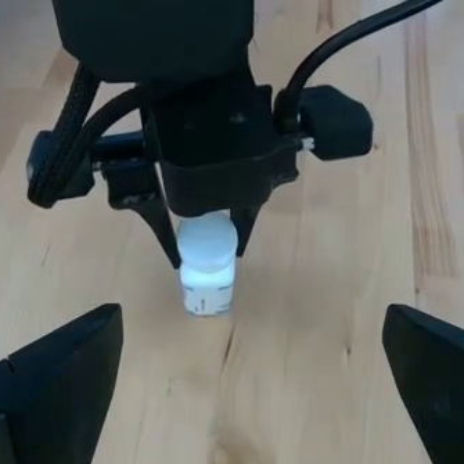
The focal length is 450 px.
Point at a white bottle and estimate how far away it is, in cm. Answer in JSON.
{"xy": [208, 233], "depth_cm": 28.4}
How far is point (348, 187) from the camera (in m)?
0.40
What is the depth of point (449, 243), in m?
0.37
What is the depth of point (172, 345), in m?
0.34
